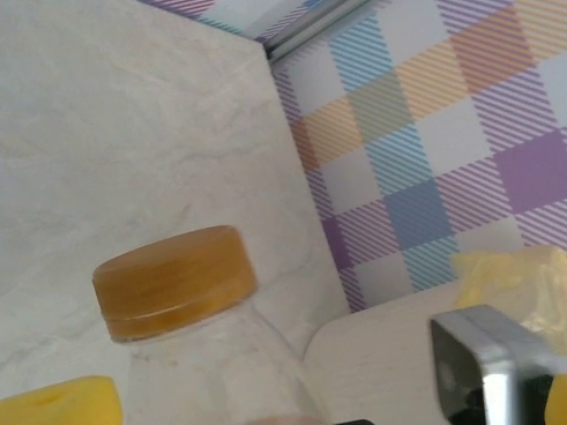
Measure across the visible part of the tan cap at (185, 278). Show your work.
Real span ≈ 3.7 cm
Opposite edges: (101, 307), (248, 258)
Apparent span = sqrt((248 - 101)^2 + (307 - 258)^2) = 155 px
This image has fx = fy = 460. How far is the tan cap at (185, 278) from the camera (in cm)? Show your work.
Distance = focal length * real span / apparent span = 460 * 3.7 / 155 = 11.0 cm
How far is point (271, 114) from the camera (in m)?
0.66
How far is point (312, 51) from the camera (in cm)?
73.8
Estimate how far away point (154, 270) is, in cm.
10.6
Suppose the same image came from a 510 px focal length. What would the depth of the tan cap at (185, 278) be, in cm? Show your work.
Distance = focal length * real span / apparent span = 510 * 3.7 / 155 = 12.2 cm
